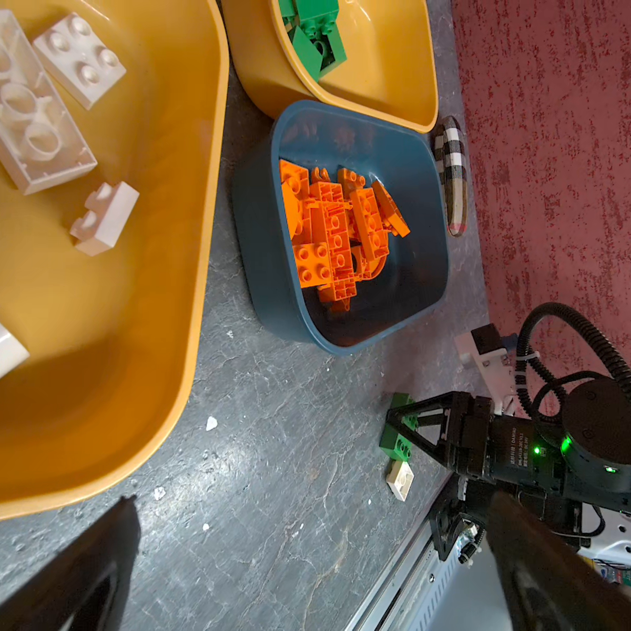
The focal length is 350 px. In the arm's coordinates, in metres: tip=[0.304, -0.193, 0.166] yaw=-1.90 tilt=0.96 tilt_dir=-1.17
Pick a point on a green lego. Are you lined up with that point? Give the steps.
Green lego: at (396, 445)
Where the gripper would land, going straight down: (116, 431)
Gap right in the picture ≈ 0.280 m
Gap up in the picture ≈ -0.052 m
Picture right, in the arm's axes = (cos(yaw), sin(yaw)) = (cos(-1.90), sin(-1.90)) = (-0.323, -0.946)
Picture up, in the arm's axes = (-sin(yaw), cos(yaw)) = (0.946, -0.323)
Move = gap right × picture right + gap up × picture up = 0.280 × (-0.323, -0.946) + (-0.052) × (0.946, -0.323) = (-0.140, -0.248) m
Goal = tip + move = (0.304, -0.193) + (-0.140, -0.248) = (0.164, -0.441) m
Length of the move = √((-0.140)² + (-0.248)²) = 0.285 m
Lined up (within 0.02 m)? 0.285 ≥ 0.02, so no
